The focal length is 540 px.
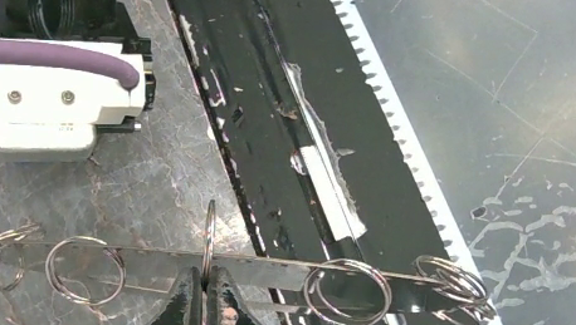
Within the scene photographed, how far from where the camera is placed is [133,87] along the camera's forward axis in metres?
0.229

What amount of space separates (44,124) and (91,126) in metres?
0.019

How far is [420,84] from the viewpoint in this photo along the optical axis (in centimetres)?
41.1

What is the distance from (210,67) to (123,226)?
0.442 ft

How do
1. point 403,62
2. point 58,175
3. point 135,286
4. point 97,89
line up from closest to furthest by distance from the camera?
point 97,89, point 135,286, point 58,175, point 403,62

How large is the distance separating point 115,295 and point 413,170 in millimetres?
218

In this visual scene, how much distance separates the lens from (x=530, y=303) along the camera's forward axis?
0.360 meters

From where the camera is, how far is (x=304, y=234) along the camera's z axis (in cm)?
36.7

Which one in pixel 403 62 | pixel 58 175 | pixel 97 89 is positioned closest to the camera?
pixel 97 89

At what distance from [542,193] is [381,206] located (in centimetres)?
10.7

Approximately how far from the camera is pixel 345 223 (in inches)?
14.59

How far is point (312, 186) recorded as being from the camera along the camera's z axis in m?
0.379

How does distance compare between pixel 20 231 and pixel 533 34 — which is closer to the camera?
pixel 20 231

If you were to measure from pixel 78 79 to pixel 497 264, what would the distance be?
11.22 inches

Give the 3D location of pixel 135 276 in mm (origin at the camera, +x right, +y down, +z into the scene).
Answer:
(-102, 76, 347)

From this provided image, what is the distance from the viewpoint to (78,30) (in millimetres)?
263

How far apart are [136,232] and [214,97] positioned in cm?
11.4

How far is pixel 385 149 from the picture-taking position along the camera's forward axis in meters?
0.390

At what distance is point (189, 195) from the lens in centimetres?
37.1

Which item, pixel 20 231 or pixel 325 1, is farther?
pixel 325 1

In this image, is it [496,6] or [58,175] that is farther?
[496,6]

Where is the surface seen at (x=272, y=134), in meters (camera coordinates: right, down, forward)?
(-0.013, -0.019, 0.391)

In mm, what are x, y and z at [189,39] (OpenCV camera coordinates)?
(-76, -93, 414)
